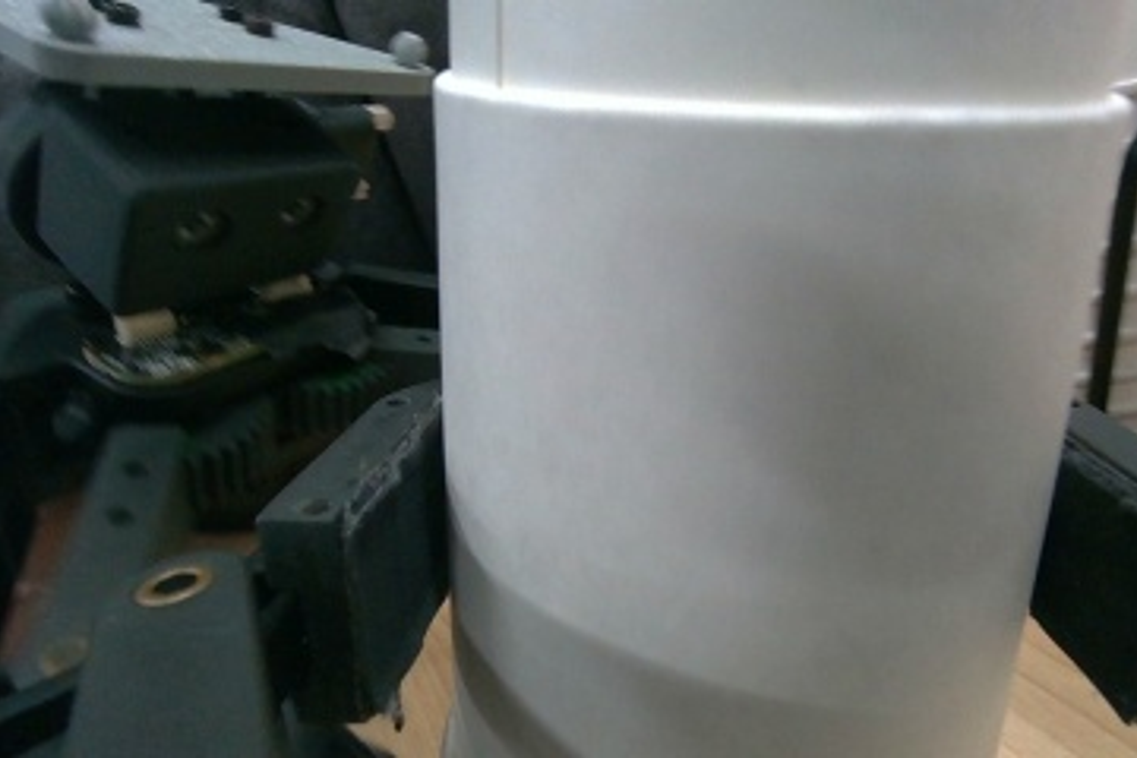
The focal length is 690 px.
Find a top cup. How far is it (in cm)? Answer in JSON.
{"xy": [1018, 55], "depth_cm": 4.6}
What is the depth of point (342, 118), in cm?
12.4
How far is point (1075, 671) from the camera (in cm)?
18.5
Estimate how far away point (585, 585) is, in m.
0.061
